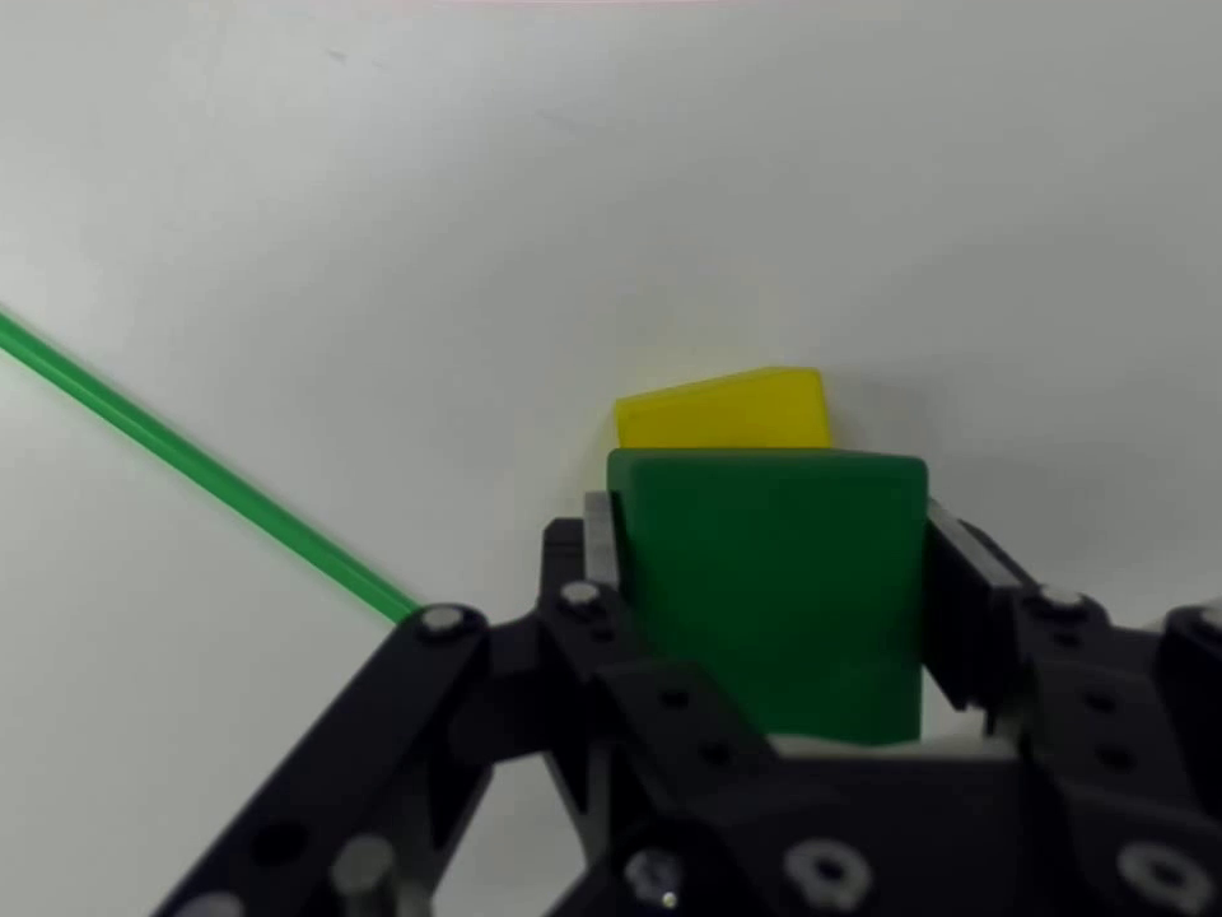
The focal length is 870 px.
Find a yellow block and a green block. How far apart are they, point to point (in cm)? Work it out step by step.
Yellow block: at (756, 409), depth ≈ 20.7 cm
Green block: at (774, 533), depth ≈ 14.9 cm
Gap in the image plane ≈ 2.6 cm
Depth gap = 20.7 - 14.9 = 5.8 cm
Straight-line distance = √(gap in the image plane² + depth gap²) = √(2.6² + 5.8²) = 6.4 cm
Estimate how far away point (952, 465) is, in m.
0.256
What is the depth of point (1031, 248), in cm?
24.9
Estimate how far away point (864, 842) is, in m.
0.074
